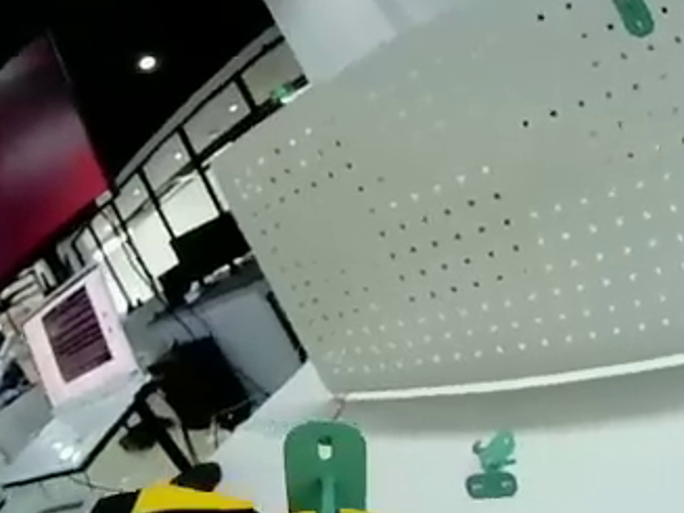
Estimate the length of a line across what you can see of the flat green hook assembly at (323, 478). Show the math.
Actual size ≈ 2.5 cm
Opposite edges: (285, 478), (367, 478)
Size in pixels = 367 - 285 = 82 px
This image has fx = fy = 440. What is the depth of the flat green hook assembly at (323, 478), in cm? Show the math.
Distance = focal length · actual size / size in pixels = 440 · 2.5 / 82 = 13.4 cm
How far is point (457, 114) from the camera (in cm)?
34.8
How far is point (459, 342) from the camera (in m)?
0.463
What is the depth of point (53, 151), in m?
0.588
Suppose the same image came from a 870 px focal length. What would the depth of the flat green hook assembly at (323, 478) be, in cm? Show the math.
Distance = focal length · actual size / size in pixels = 870 · 2.5 / 82 = 26.5 cm
